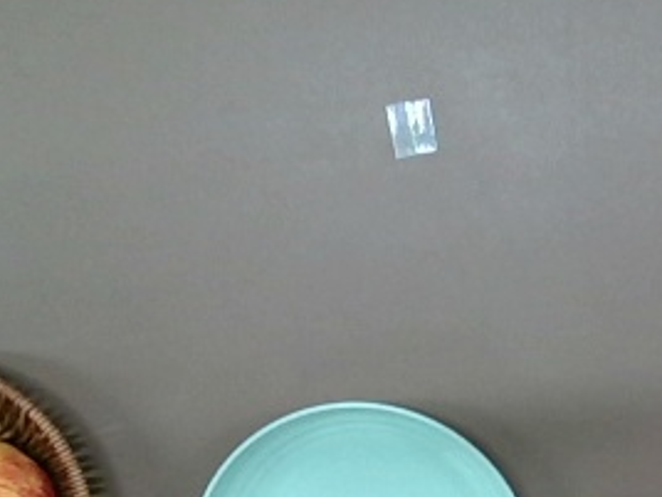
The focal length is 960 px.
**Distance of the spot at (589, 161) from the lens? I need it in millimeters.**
529 mm.

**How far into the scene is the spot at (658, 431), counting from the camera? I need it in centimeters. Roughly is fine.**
52 cm.

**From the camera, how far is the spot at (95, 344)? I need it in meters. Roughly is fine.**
0.59 m.

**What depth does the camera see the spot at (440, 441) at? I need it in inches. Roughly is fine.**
21 in.

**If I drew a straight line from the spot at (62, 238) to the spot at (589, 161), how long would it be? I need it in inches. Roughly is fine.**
12 in.

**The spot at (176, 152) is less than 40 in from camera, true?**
Yes.

